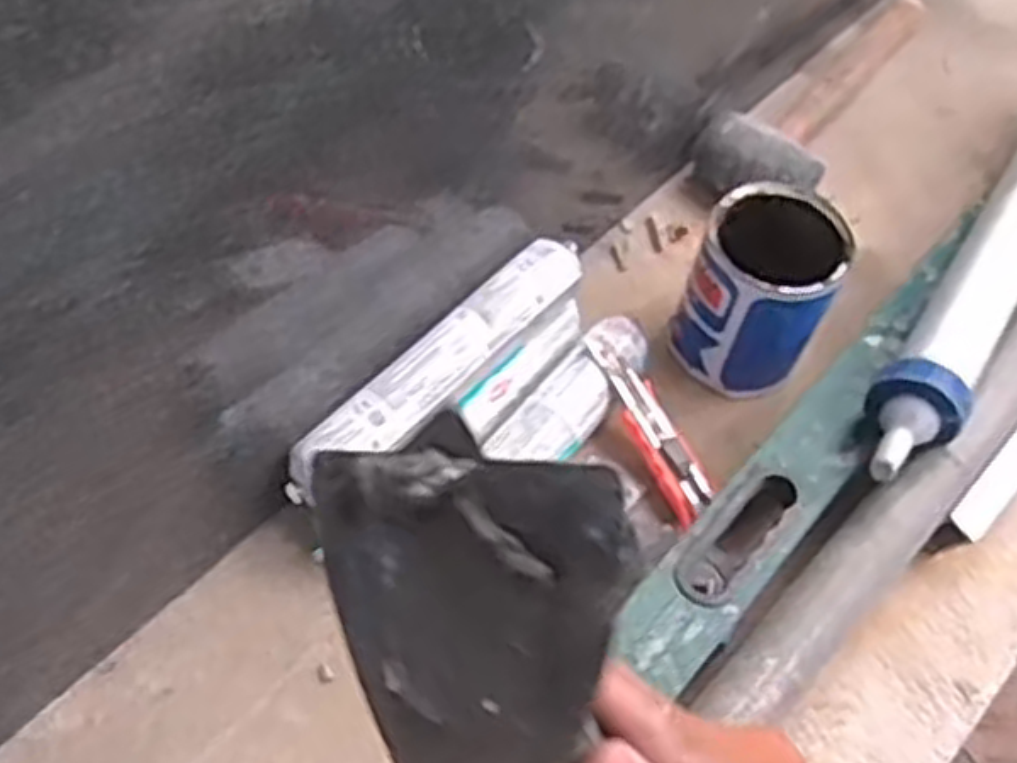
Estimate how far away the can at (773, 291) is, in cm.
83.2
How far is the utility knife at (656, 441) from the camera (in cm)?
80.9
